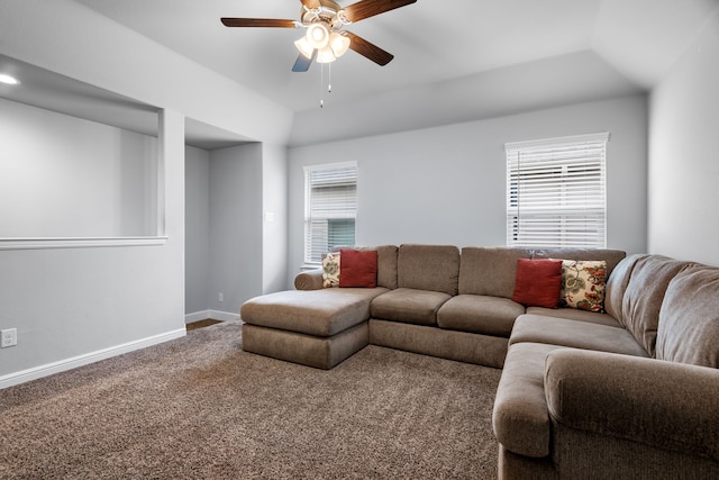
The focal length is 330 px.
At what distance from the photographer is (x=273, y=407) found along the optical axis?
204cm

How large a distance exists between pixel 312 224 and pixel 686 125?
3901 mm

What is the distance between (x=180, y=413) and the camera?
198 centimetres

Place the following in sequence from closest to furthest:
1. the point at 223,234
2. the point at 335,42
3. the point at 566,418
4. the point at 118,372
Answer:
the point at 566,418 → the point at 335,42 → the point at 118,372 → the point at 223,234

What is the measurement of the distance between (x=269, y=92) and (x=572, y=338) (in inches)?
147

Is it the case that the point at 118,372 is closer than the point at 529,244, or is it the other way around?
the point at 118,372

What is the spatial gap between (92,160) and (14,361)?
2105 millimetres

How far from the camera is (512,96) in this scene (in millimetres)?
3363

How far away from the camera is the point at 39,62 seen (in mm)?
2326

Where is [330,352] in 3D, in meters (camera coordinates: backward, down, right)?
(-2.60, 0.88, -0.22)

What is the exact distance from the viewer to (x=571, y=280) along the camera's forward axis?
2.75 meters

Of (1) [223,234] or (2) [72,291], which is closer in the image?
(2) [72,291]

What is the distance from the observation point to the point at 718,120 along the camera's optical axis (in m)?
1.84

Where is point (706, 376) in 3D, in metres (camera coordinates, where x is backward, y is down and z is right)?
(-0.98, 0.40, 1.02)

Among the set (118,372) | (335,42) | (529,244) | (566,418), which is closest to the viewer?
(566,418)

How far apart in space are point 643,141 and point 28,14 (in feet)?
15.9

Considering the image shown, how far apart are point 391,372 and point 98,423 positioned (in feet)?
6.05

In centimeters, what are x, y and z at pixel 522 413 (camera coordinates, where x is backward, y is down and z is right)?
(-116, 60, 57)

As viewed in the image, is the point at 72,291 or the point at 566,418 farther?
the point at 72,291

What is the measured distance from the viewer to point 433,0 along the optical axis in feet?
7.52

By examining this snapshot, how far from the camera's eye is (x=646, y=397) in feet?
3.23

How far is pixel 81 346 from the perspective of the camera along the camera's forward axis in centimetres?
272

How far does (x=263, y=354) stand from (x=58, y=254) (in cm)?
177
